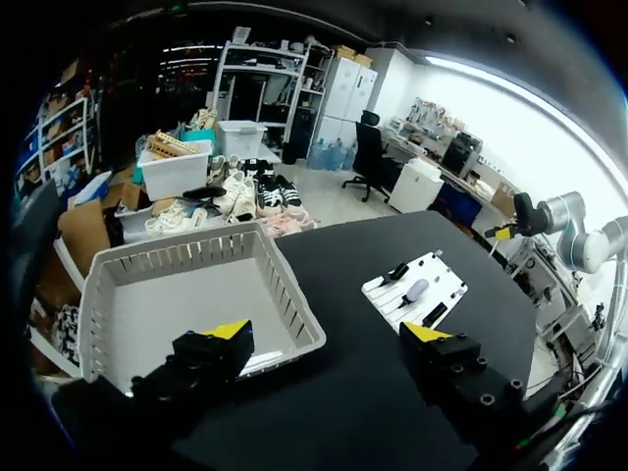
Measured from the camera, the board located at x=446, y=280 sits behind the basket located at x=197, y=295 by 183 mm.
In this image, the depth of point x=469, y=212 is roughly 2377 mm.
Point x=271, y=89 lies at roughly 2483 mm from the camera.
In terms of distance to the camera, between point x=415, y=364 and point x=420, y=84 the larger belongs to point x=420, y=84.
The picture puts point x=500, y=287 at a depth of 543 mm.
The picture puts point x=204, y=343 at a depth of 67 mm.
